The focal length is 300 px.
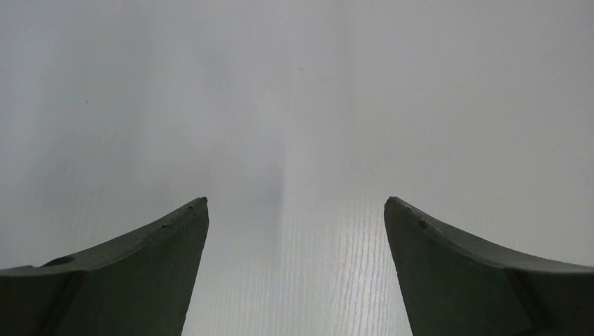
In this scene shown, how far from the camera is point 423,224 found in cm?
10.6

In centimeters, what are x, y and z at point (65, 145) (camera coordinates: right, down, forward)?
(-18.0, -1.7, 23.0)

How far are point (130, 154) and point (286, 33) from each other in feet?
0.56

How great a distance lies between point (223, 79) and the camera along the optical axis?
0.26m

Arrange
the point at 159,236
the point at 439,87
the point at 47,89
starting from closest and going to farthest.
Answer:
the point at 159,236 → the point at 47,89 → the point at 439,87

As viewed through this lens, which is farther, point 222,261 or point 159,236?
point 222,261

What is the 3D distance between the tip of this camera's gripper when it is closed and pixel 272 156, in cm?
11.0

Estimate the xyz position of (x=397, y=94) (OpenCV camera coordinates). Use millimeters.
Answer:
(92, -70, 282)

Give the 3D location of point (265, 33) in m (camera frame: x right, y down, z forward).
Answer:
(-0.030, -0.121, 0.270)

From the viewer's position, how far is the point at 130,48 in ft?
0.82

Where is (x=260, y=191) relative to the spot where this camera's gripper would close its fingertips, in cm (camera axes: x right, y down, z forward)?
(-3.0, 0.0, 9.9)

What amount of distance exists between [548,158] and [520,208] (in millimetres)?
63

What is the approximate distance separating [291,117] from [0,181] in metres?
0.22

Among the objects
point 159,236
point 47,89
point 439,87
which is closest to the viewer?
point 159,236

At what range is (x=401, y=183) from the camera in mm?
268

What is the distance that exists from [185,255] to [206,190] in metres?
0.13

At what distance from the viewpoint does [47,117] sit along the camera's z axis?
23.0 cm

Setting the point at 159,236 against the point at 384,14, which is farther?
the point at 384,14

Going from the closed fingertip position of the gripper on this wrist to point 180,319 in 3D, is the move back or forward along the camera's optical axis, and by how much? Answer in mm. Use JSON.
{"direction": "back", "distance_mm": 36}

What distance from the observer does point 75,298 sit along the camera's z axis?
0.06 m

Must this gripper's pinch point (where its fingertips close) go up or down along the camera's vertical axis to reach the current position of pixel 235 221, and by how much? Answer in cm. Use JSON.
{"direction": "down", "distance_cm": 2.4}

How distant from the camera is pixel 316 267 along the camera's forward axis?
0.25 m

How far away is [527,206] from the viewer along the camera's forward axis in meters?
0.28

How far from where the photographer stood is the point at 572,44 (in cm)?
32.4

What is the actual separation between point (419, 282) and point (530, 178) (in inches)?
10.26

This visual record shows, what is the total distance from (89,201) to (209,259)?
10.0 centimetres
